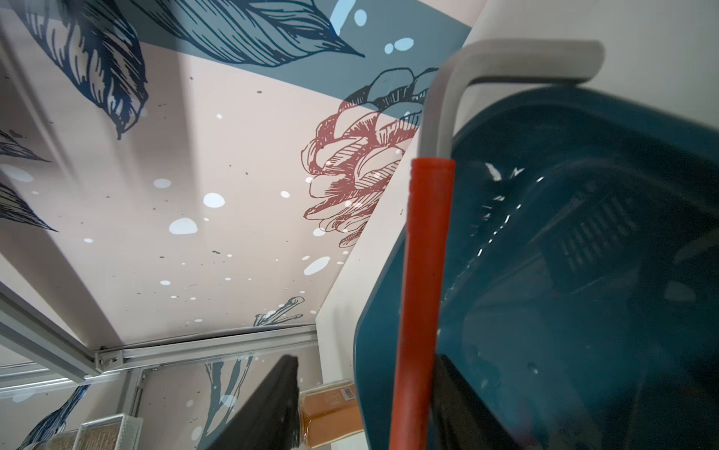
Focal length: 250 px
(1) Please report the distance between the lens and the surface at x=193, y=181.
A. 165 mm
B. 459 mm
C. 276 mm
D. 766 mm
Solution: C
(2) Using depth, how far is the surface at x=203, y=259 from the surface at x=186, y=390?
A. 314 mm
B. 513 mm
Solution: A
(3) Please determine whether the surface at x=361, y=96 is closer to the camera than the surface at x=186, y=390.
A. No
B. Yes
Solution: B
(4) Depth of the surface at x=188, y=201 from the viewer?
A. 806 mm
B. 410 mm
C. 575 mm
D. 292 mm
Solution: D
